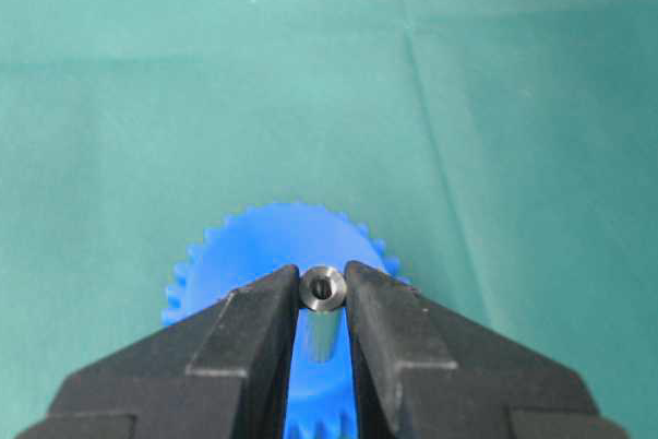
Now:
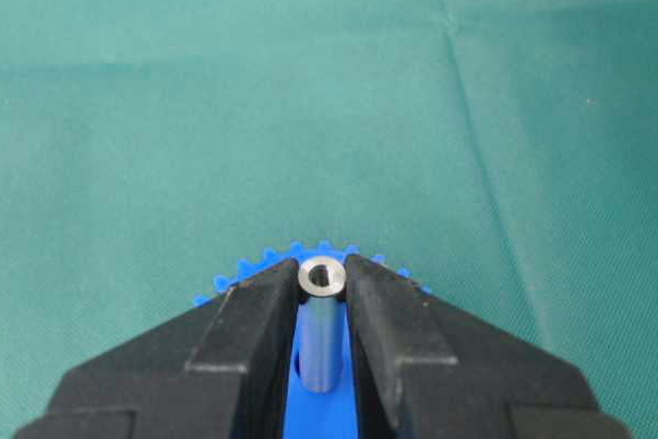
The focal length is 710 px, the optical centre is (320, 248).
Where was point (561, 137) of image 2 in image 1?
[503, 123]
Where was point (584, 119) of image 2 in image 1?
[523, 109]
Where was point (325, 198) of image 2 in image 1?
[301, 173]
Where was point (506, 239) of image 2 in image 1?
[455, 209]
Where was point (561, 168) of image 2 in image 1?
[503, 150]
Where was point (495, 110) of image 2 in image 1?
[448, 101]
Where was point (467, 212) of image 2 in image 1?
[422, 186]
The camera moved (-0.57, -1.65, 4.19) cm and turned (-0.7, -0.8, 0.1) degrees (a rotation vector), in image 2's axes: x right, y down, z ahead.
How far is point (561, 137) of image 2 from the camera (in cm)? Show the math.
Match in image 1: (503, 123)
Lens distortion: small
Corrected for the turn = (503, 123) rotated by (0.7, 0.8, -0.1) degrees = (514, 113)
Disparity in x = 514 - 561 = -47 px
Pixels from centre = 514 - 320 = 194 px
Depth = (focal length * move right - pixels from centre * move ahead) / disparity = (710 * (-0.57) - 194 * 4.19) / (-47) = (-404.7 - 812.86) / (-47) = -1217.56 / (-47) = 25.9 cm
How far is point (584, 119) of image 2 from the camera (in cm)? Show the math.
Match in image 1: (523, 109)
Lens distortion: small
Corrected for the turn = (523, 109) rotated by (0.7, 0.8, -0.1) degrees = (534, 99)
Disparity in x = 534 - 584 = -50 px
Pixels from centre = 534 - 320 = 214 px
Depth = (focal length * move right - pixels from centre * move ahead) / disparity = (710 * (-0.57) - 214 * 4.19) / (-50) = (-404.7 - 896.66) / (-50) = -1301.36 / (-50) = 26.0 cm
